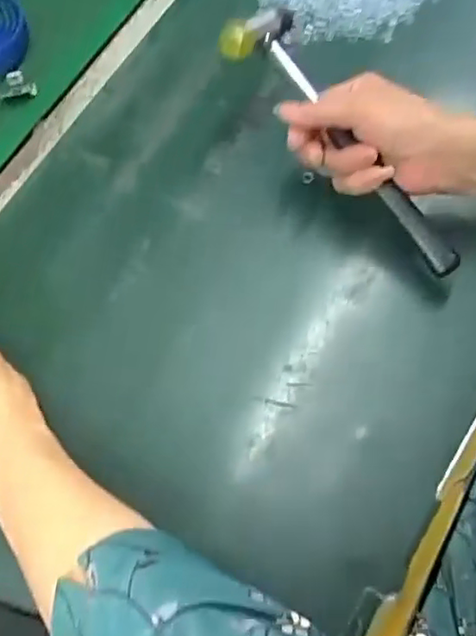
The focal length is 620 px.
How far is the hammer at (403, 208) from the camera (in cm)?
44.4
